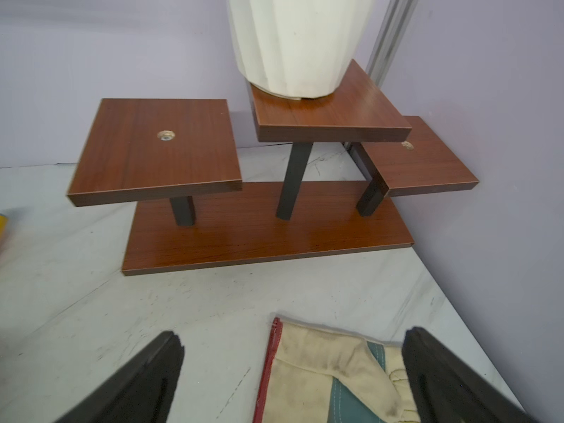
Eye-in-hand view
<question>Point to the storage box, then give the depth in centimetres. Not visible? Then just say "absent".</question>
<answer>absent</answer>
